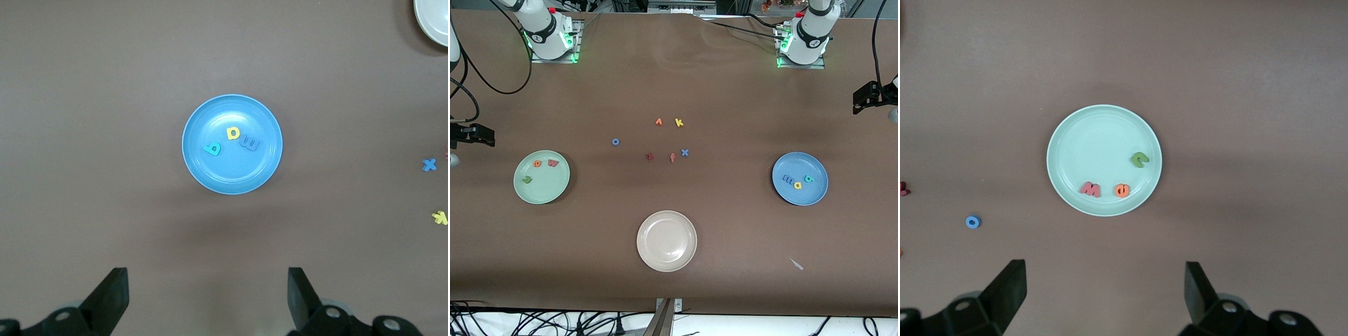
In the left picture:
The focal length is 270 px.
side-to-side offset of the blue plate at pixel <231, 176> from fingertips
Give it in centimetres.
Right 2.0 cm.

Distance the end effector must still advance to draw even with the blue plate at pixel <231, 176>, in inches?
15.7 in.

